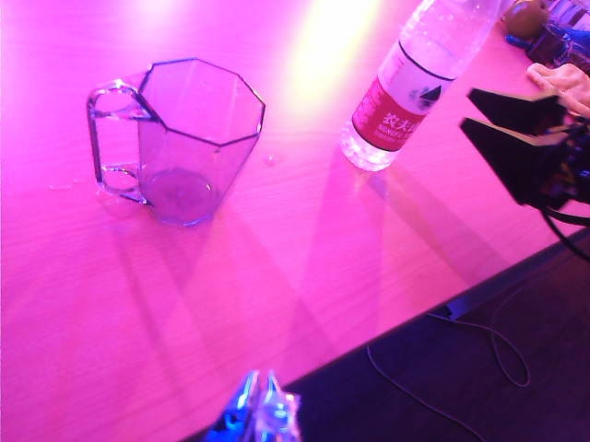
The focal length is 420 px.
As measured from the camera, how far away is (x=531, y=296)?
183.1 centimetres

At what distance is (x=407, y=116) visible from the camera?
0.394m

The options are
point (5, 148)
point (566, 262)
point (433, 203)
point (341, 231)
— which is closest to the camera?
point (5, 148)

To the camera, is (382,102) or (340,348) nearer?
(340,348)

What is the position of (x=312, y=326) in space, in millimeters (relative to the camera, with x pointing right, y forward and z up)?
(7, 323, -81)

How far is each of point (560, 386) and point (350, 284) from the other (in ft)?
5.382

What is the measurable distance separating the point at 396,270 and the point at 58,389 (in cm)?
27.8

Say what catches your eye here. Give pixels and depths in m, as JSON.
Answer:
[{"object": "mug", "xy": [188, 137], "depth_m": 0.247}]

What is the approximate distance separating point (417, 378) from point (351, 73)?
1125mm

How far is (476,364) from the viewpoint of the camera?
150.6 cm

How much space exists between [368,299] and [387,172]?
174mm

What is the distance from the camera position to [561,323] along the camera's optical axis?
5.888 ft

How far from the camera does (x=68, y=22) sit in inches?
16.70

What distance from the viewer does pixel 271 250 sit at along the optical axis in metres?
0.351

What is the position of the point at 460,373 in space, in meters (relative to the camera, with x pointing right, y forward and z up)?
(0.545, 1.456, -0.524)

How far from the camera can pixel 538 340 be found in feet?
5.535

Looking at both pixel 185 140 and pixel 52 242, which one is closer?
pixel 185 140

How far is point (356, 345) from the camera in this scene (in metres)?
0.328
